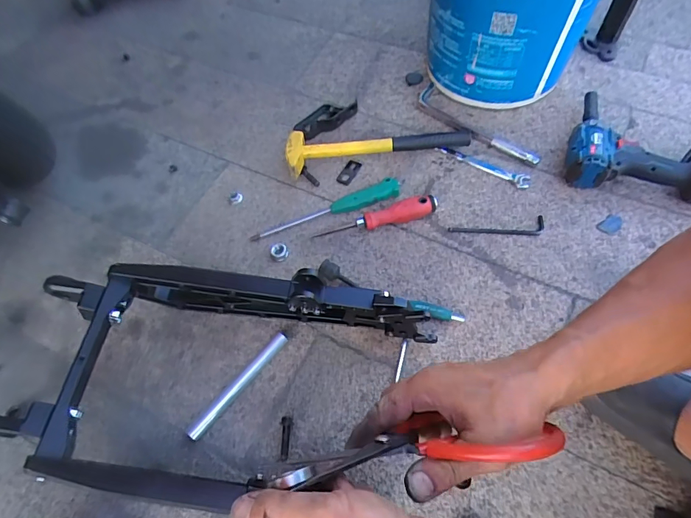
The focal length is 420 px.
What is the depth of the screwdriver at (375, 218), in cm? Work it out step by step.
Edge pixels: (313, 235), (437, 202)
Physical size across the view ≈ 19.9 cm
Apparent size = √((437 − 313)² + (235 − 202)²) = 128 px
Distance = focal length × physical size / apparent size = 420 × 19.9 / 128 = 65.3 cm
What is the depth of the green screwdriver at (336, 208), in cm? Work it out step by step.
Edge pixels: (251, 236), (400, 185)
Physical size across the view ≈ 24.9 cm
Apparent size = √((400 − 251)² + (236 − 185)²) = 157 px
Distance = focal length × physical size / apparent size = 420 × 24.9 / 157 = 66.6 cm
